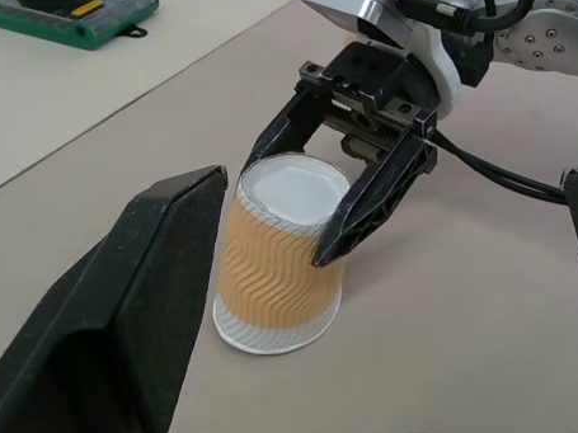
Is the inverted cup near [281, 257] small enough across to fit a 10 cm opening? Yes
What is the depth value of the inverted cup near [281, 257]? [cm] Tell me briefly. Measured from the camera, the inverted cup near [281, 257] is 22.3 cm away.
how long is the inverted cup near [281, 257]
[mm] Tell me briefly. The longest side of the inverted cup near [281, 257] is approximately 106 mm.
